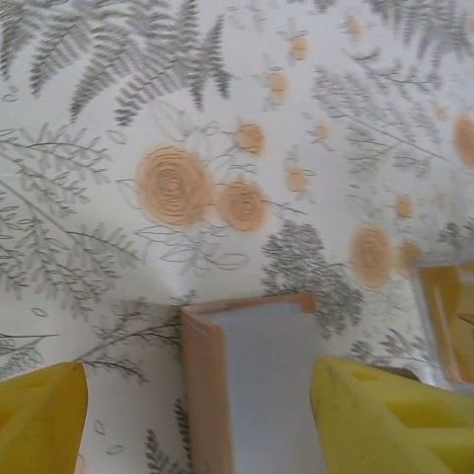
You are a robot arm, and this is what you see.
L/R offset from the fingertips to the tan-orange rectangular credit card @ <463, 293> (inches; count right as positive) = 7.1
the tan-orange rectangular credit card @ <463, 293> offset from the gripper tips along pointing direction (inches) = 5.8
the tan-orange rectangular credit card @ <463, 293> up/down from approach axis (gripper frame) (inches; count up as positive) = -3.0
